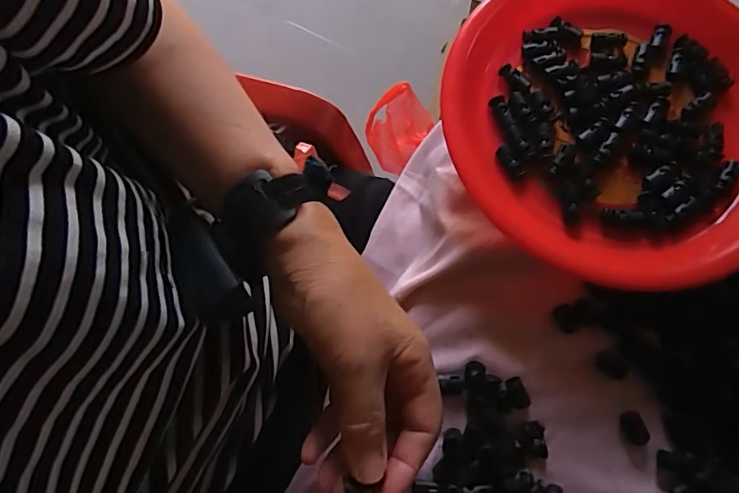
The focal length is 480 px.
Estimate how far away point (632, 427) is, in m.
0.325
